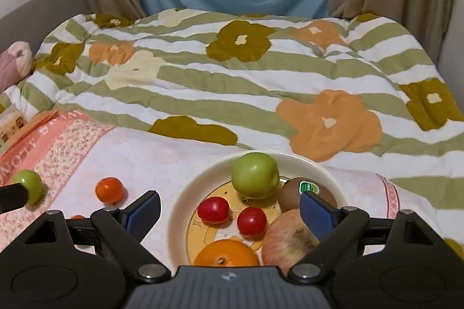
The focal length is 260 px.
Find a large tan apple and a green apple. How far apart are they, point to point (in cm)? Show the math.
Large tan apple: at (287, 240), depth ≈ 19.8 cm
Green apple: at (254, 171), depth ≈ 27.6 cm
Offset in the image plane ≈ 5.2 cm
Depth offset = 27.6 − 19.8 = 7.8 cm
Total distance = √(offset in the image plane² + depth offset²) = √(5.2² + 7.8²) = 9.4 cm
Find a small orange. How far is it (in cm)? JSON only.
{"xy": [221, 253], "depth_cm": 21.1}
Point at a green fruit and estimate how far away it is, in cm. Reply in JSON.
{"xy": [29, 179], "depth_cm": 31.5}
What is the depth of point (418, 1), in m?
0.868
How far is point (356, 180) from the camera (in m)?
0.309
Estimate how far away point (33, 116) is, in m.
0.826
